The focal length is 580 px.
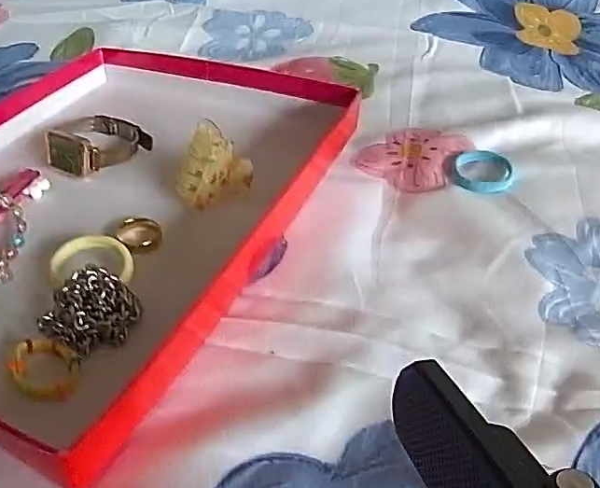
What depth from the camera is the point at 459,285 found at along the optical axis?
0.269 metres

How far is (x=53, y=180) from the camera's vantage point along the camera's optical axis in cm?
31.4

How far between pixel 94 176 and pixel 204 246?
96mm

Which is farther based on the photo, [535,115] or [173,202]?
[535,115]

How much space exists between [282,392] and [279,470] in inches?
1.40

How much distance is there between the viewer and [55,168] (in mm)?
324

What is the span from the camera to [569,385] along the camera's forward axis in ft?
0.695

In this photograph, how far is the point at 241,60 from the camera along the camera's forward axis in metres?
0.510

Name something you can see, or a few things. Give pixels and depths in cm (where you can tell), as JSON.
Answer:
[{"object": "red-rimmed tray", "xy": [218, 302], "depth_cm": 22.5}, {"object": "blue ring", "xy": [481, 174]}, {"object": "gold ring", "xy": [136, 234]}, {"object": "orange band", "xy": [43, 369]}]

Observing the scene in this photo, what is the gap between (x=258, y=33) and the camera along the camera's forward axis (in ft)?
1.780

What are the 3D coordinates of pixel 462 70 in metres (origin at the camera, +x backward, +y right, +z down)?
(-0.474, 0.148, -0.145)

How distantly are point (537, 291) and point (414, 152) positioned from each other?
0.144 meters

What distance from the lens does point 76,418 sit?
0.627 ft

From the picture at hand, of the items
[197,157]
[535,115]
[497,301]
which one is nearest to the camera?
[497,301]

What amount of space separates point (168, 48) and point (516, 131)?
1.116ft

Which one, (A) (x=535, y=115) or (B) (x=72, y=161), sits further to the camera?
(A) (x=535, y=115)

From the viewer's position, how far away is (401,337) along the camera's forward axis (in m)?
0.231

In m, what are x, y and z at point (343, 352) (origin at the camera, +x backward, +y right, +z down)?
(-0.224, 0.018, 0.042)
